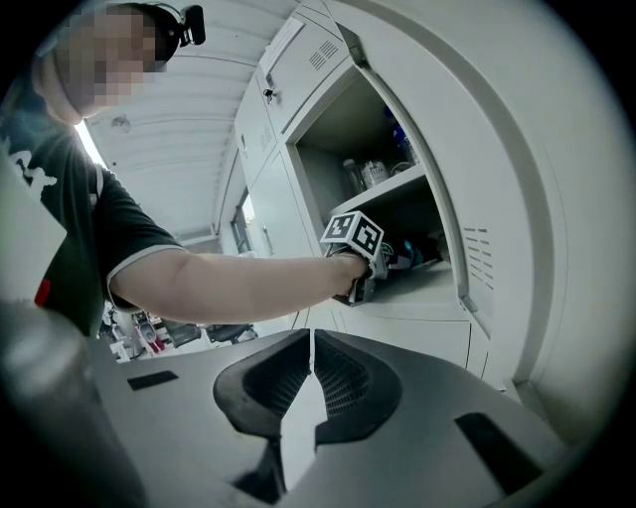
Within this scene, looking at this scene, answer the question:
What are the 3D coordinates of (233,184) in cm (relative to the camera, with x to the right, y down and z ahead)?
(-147.4, -123.3, 231.0)

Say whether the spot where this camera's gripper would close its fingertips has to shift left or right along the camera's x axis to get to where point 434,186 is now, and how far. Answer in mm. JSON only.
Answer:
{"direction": "right", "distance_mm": 152}

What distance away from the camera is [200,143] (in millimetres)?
1424

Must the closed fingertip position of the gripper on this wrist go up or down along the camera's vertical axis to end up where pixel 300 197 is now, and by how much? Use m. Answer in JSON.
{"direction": "up", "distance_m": 0.188}

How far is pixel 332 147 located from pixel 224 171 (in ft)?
8.272

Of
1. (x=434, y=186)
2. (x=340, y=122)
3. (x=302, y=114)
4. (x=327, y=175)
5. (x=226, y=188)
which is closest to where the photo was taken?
(x=434, y=186)

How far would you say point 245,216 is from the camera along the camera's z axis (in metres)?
2.942

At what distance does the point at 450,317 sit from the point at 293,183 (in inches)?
16.30

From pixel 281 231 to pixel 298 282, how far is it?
275 millimetres

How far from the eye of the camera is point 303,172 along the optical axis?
1.136 feet

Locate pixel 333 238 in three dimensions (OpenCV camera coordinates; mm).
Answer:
(30, -28, 272)

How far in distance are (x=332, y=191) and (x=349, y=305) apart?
0.325 meters

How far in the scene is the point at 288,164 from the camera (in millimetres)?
346

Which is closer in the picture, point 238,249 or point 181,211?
point 181,211

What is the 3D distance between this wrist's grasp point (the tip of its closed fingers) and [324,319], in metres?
0.328

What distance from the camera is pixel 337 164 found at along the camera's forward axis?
478mm

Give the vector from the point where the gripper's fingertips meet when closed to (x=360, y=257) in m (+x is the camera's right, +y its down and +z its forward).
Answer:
(0.084, -0.047, 0.156)

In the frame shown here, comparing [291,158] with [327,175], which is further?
[327,175]

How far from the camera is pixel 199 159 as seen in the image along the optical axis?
1674 millimetres

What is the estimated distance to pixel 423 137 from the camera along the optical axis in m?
0.140

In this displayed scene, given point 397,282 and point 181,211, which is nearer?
point 397,282

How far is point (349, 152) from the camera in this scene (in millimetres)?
481

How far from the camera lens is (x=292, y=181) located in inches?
13.90

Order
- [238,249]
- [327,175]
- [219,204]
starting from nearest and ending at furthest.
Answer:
[327,175] → [219,204] → [238,249]

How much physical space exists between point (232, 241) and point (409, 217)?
13.265ft

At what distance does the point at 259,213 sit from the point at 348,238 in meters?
0.419

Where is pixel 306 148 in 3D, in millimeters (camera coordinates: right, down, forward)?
(-30, -310, 387)
